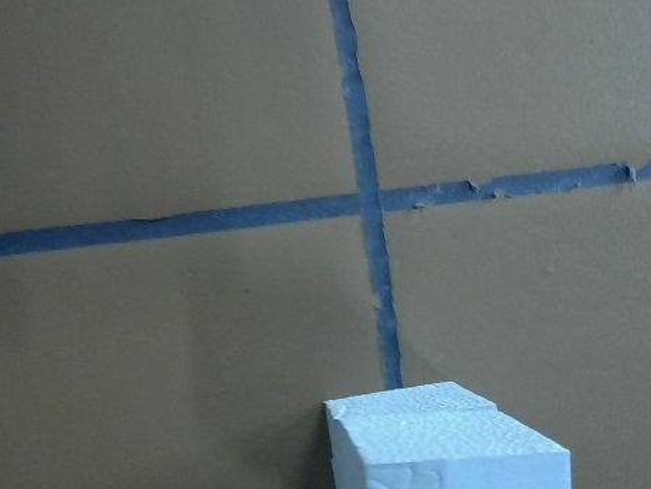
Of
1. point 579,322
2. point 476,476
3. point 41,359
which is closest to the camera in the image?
point 476,476

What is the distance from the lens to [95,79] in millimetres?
287

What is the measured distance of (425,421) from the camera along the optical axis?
0.233m

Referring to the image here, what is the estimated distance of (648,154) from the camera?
1.032 feet

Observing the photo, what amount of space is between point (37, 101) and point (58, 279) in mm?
76

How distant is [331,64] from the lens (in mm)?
299

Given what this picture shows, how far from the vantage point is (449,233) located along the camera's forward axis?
0.302 metres

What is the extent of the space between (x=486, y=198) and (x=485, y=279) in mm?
37

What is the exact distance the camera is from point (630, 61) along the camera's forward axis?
12.40 inches

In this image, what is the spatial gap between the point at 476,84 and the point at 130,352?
0.197m

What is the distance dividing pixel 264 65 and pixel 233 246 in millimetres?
81

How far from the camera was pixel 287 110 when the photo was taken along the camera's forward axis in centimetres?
29.6

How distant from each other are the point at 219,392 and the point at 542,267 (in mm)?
159

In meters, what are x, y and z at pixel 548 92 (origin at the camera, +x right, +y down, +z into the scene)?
(0.105, -0.071, 0.310)

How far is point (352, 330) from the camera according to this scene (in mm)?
296

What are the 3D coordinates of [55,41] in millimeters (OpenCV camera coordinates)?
(-115, -86, 285)

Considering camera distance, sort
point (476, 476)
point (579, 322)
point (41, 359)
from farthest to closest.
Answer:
1. point (579, 322)
2. point (41, 359)
3. point (476, 476)

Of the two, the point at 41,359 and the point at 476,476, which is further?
the point at 41,359

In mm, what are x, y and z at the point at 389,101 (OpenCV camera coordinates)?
(29, -65, 301)

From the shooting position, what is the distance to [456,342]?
30.1 centimetres

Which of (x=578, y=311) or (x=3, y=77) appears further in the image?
(x=578, y=311)

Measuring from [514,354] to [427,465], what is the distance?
0.423 feet
